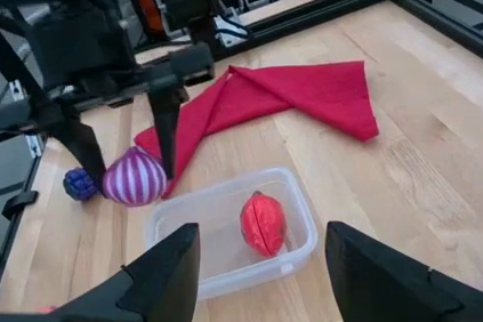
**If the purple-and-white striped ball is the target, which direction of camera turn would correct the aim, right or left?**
Left

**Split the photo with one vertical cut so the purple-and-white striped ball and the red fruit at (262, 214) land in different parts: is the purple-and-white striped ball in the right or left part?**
Left

